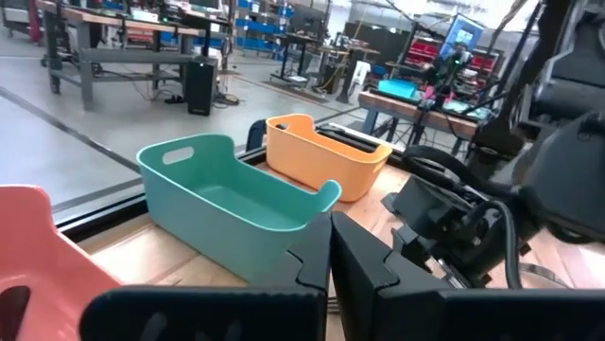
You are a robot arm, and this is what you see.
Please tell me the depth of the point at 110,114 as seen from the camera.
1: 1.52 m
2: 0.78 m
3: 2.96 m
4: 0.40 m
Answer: 3
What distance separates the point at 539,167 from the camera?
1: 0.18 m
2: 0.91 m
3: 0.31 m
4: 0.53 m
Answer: 1
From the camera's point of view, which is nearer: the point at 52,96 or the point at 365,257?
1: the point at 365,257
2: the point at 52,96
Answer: 1
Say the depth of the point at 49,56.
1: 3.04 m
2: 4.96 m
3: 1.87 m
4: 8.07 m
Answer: 1
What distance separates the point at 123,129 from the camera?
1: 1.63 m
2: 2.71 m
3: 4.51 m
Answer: 2
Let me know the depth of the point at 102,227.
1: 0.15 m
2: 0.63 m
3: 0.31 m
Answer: 3
